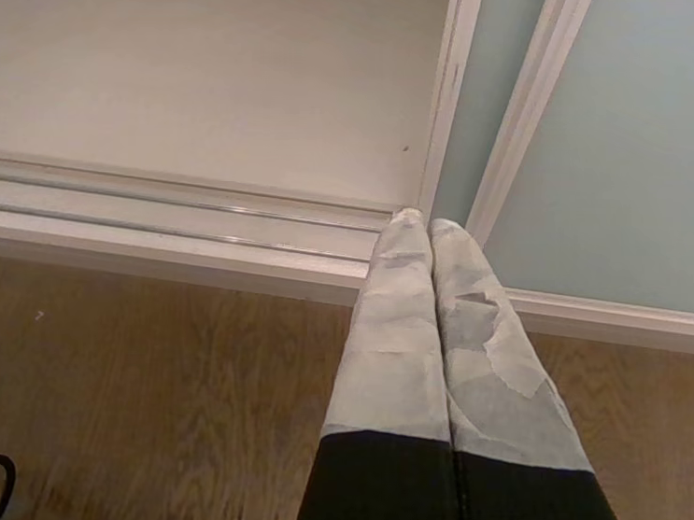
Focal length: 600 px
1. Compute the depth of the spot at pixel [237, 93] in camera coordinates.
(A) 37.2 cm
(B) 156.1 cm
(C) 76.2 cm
(C)
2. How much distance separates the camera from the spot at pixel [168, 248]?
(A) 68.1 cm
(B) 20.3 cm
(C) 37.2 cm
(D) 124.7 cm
(A)
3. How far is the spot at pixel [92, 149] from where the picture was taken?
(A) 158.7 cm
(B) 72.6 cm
(B)
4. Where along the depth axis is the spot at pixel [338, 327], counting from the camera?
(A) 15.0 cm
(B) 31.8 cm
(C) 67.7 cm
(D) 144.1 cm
(C)
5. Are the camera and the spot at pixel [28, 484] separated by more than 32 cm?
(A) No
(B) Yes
(B)
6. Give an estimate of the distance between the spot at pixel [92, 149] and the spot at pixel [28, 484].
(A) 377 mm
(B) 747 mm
(A)
